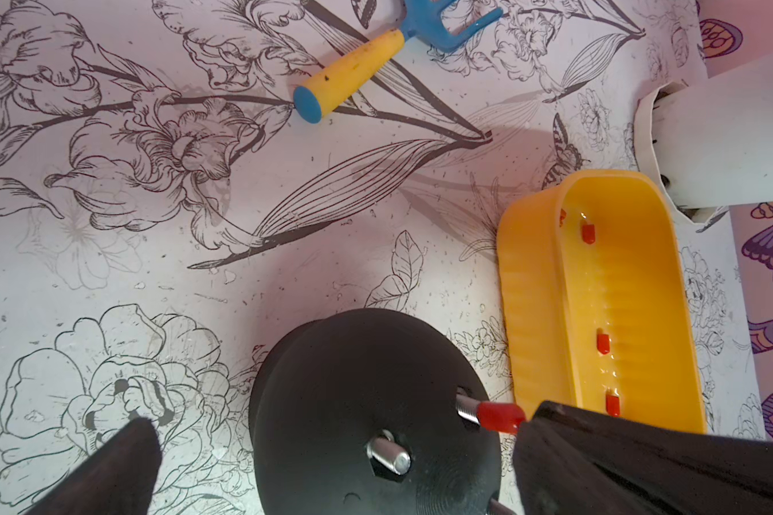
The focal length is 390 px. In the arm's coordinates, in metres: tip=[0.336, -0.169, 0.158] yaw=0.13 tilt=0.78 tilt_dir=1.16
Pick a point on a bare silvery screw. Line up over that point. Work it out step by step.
Bare silvery screw: at (382, 448)
Spot straight below the gripper: (224, 360)
Error right in the picture ≈ 0.035 m
Error up in the picture ≈ -0.017 m
Picture right, in the arm's axes = (cos(yaw), sin(yaw)) = (cos(0.13), sin(0.13)) = (0.992, 0.130)
Picture up, in the arm's axes = (-sin(yaw), cos(yaw)) = (-0.130, 0.992)
Move = error right × picture right + error up × picture up = 0.035 × (0.992, 0.130) + (-0.017) × (-0.130, 0.992) = (0.037, -0.012) m
New position = tip + move = (0.336, -0.169) + (0.037, -0.012) = (0.373, -0.181) m
Distance to move = √(0.037² + (-0.012)²) = 0.039 m
Lined up before moving (within 0.02 m)? 0.039 ≥ 0.02, so no
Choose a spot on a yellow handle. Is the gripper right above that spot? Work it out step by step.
Yellow handle: at (329, 88)
Spot straight below the gripper: (224, 360)
Error right in the picture ≈ 0.052 m
Error up in the picture ≈ 0.159 m
Picture right, in the arm's axes = (cos(yaw), sin(yaw)) = (cos(0.13), sin(0.13)) = (0.992, 0.130)
Picture up, in the arm's axes = (-sin(yaw), cos(yaw)) = (-0.130, 0.992)
Move = error right × picture right + error up × picture up = 0.052 × (0.992, 0.130) + 0.159 × (-0.130, 0.992) = (0.031, 0.164) m
New position = tip + move = (0.336, -0.169) + (0.031, 0.164) = (0.367, -0.005) m
Distance to move = √(0.031² + 0.164²) = 0.167 m
Lined up (within 0.02 m)? 0.167 ≥ 0.02, so no
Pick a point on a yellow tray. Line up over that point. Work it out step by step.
Yellow tray: at (581, 286)
Spot straight below the gripper: (224, 360)
Error right in the picture ≈ 0.337 m
Error up in the picture ≈ 0.045 m
Picture right, in the arm's axes = (cos(yaw), sin(yaw)) = (cos(0.13), sin(0.13)) = (0.992, 0.130)
Picture up, in the arm's axes = (-sin(yaw), cos(yaw)) = (-0.130, 0.992)
Move = error right × picture right + error up × picture up = 0.337 × (0.992, 0.130) + 0.045 × (-0.130, 0.992) = (0.328, 0.088) m
New position = tip + move = (0.336, -0.169) + (0.328, 0.088) = (0.664, -0.081) m
Distance to move = √(0.328² + 0.088²) = 0.340 m
Lined up before moving (within 0.02 m)? 0.340 ≥ 0.02, so no
